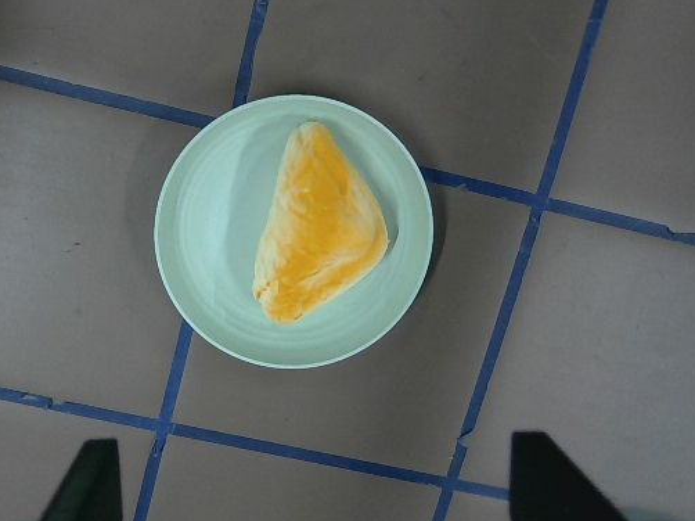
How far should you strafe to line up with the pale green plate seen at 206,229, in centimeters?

Looks like 5.5 centimeters left.

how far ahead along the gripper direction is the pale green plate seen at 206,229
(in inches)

I'd say 12.3 inches.

